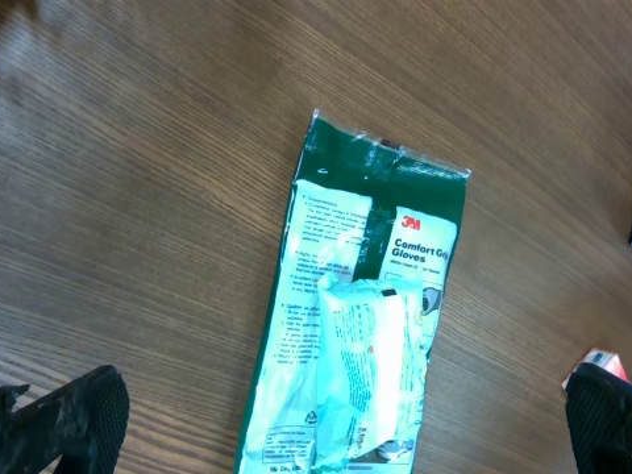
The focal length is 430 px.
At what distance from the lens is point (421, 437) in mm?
322

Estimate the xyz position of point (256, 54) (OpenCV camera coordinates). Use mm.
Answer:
(-37, -114, 272)

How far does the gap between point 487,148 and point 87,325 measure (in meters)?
0.30

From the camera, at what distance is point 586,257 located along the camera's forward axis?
37.3 centimetres

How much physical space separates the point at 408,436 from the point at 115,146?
0.850 feet

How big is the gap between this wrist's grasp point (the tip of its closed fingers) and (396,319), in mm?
171

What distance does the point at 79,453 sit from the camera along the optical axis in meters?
0.08

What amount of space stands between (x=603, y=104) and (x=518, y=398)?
10.99 inches

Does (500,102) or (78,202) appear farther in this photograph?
(500,102)

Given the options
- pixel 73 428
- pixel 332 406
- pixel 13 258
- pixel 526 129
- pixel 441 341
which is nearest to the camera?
pixel 73 428

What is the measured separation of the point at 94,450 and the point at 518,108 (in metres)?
0.36

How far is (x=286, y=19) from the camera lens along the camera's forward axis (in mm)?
277

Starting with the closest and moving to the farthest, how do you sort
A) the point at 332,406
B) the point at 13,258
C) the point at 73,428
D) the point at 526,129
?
the point at 73,428 < the point at 13,258 < the point at 332,406 < the point at 526,129

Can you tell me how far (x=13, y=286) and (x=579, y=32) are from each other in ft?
1.52

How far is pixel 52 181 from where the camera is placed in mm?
239

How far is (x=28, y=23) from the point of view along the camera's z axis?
233 mm

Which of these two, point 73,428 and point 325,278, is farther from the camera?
point 325,278

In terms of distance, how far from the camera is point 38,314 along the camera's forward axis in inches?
9.41

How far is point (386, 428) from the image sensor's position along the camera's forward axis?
26.4cm

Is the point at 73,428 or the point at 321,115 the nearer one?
the point at 73,428

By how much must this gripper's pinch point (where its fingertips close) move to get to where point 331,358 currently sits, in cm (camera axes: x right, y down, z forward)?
(0.3, 4.1, 16.9)

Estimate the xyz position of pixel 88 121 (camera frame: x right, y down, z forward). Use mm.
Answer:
(-124, -63, 244)

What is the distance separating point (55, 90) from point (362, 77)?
184mm

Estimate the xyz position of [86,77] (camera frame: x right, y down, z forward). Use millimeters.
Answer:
(-125, -87, 242)

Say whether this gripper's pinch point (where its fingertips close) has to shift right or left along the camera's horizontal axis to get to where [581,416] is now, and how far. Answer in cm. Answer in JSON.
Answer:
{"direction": "right", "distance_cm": 4.8}

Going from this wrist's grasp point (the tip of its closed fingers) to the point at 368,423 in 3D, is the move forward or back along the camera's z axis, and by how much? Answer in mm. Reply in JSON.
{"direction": "forward", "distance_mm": 165}

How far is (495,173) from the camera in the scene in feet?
1.10
